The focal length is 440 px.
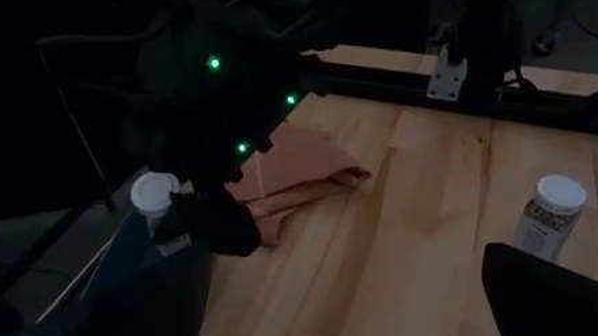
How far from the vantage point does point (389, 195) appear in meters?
0.577

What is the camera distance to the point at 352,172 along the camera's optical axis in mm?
573

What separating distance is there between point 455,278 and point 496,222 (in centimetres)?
10.4

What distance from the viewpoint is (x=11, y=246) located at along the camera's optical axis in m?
1.687

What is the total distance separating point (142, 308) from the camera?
71 mm

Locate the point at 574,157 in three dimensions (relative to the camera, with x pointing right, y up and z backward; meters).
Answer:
(0.388, 0.015, -0.608)

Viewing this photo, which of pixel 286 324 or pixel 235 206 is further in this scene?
pixel 286 324

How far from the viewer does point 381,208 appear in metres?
0.560

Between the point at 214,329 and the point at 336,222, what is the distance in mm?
194

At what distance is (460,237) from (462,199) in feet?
0.216

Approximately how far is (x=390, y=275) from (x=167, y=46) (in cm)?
33.3

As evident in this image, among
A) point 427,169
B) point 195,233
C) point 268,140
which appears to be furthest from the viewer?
point 427,169

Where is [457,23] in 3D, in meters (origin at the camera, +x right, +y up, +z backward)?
(0.224, 0.203, -0.624)

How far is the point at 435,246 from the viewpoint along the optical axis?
1.667 feet

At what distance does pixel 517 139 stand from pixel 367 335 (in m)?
0.394

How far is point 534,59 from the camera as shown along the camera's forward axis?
2309mm

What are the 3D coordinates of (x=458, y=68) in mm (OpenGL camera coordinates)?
(269, 166, -741)

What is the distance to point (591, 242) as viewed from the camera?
494 mm

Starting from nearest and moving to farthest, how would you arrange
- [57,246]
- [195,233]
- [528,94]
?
1. [195,233]
2. [528,94]
3. [57,246]

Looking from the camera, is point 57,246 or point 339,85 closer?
point 339,85

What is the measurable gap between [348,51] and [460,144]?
0.358m

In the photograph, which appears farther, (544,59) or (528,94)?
(544,59)

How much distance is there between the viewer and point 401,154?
638 millimetres
